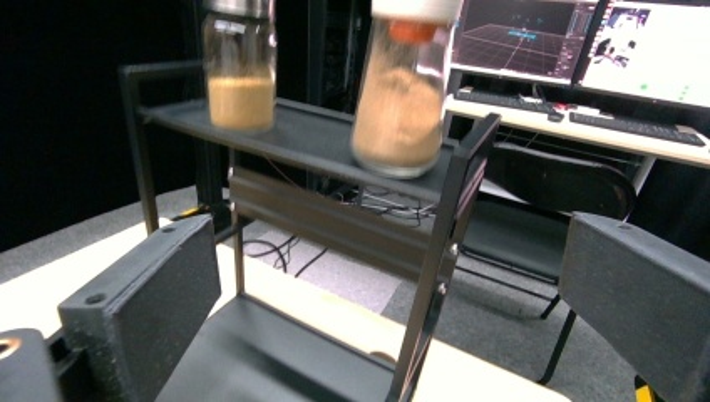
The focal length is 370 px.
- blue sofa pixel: no blue sofa in this image
- depth at the surface at column 623, row 379 (feet): 4.2
